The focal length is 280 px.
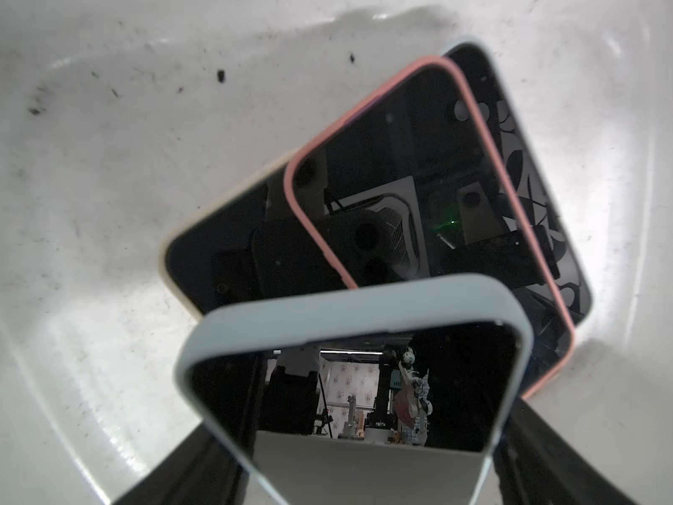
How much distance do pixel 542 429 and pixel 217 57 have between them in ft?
0.516

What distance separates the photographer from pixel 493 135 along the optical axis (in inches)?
4.02

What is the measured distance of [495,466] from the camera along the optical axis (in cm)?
8.2

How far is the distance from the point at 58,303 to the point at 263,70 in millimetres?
127

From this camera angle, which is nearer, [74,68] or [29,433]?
[74,68]

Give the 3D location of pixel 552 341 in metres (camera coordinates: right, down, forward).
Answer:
(0.106, 0.040, 0.128)

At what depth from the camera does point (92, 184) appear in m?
0.123

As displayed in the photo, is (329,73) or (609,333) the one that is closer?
(329,73)

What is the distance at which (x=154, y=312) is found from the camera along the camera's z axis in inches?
5.51

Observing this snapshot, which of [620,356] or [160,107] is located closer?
[160,107]

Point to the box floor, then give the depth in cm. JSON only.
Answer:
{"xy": [86, 219], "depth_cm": 12.6}

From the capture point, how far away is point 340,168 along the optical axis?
0.095 metres

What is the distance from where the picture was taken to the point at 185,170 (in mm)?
125

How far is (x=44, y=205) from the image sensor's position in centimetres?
12.3

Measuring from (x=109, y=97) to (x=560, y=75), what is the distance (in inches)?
7.91

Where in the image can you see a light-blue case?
(349, 306)

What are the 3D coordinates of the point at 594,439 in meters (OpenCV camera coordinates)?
(0.160, 0.108, 0.162)

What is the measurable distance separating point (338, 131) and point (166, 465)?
94 mm

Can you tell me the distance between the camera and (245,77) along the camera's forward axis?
0.117 meters

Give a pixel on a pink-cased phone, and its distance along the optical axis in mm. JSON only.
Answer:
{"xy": [392, 175], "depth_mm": 97}
